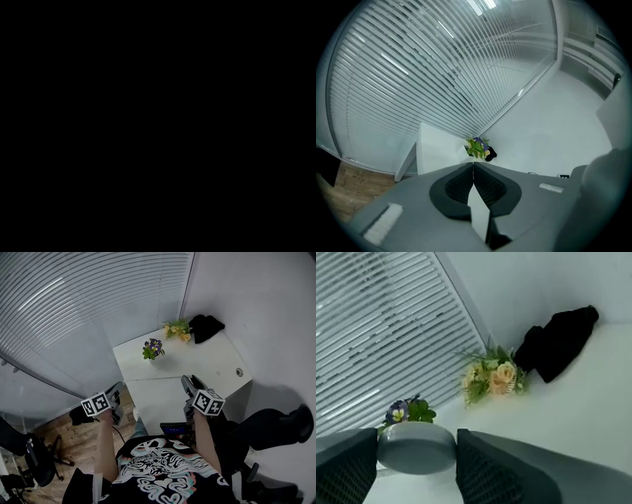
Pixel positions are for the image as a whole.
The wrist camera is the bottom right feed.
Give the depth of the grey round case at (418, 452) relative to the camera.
9.9cm

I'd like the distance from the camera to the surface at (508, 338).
58.9cm

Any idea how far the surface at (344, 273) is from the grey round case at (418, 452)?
56.9cm

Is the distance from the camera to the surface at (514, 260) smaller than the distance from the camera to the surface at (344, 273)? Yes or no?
No

